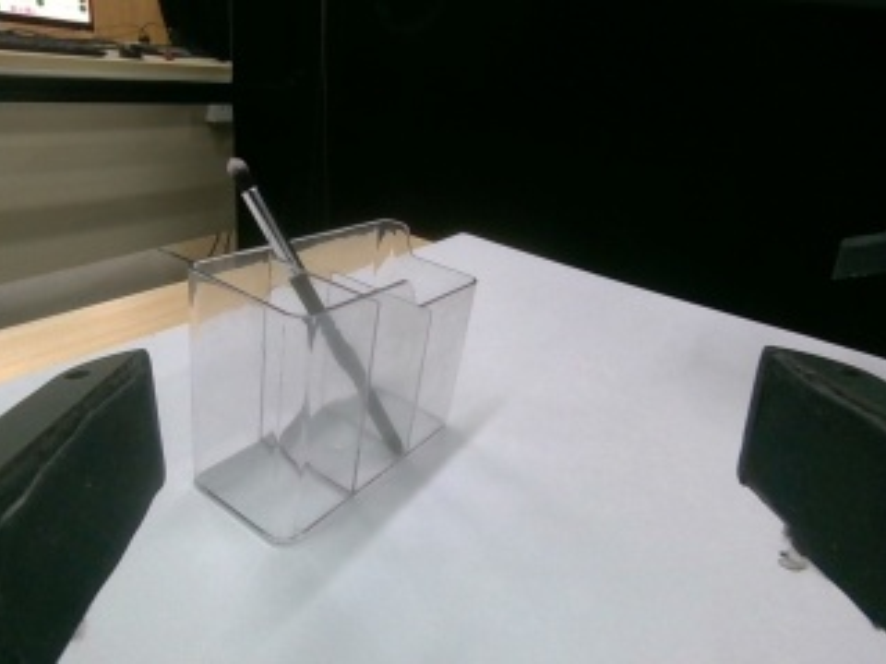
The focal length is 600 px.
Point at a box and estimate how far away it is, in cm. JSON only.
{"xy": [330, 374], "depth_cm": 21.5}
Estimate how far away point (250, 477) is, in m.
0.237
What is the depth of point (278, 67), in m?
1.335
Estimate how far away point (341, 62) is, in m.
1.440
